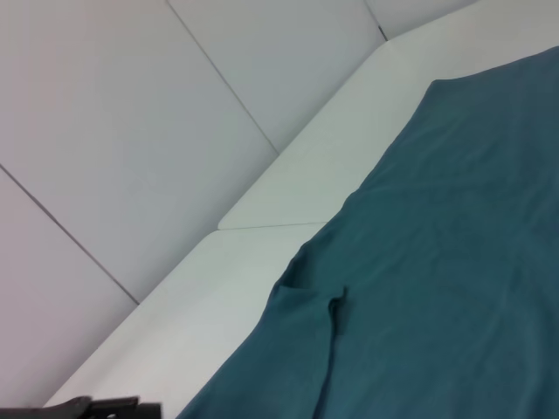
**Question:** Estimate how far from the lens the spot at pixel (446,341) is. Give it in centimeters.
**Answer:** 38.7 cm

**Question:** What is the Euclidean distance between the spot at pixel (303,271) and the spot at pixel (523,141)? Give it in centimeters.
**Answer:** 26.3 cm

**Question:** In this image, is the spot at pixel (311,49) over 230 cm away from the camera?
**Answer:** no

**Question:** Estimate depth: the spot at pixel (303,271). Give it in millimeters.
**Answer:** 594 mm

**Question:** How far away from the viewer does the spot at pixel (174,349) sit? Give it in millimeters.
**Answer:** 648 mm

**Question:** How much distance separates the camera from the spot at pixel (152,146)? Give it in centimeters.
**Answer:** 90.1 cm

